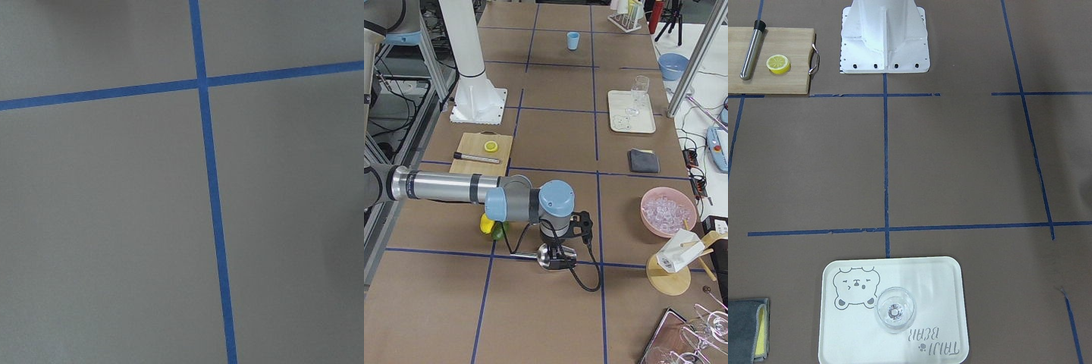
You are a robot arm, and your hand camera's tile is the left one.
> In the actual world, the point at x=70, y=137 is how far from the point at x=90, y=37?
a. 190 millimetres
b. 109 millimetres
b.
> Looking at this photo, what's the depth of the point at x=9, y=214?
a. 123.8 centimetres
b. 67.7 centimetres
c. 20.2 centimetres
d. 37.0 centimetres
d.
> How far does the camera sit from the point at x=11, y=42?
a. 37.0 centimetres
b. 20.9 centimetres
a.
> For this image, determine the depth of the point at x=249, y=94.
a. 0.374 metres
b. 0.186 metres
a.
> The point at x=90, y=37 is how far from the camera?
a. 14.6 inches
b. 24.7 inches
a.
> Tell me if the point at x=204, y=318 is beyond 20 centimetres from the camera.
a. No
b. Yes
b.
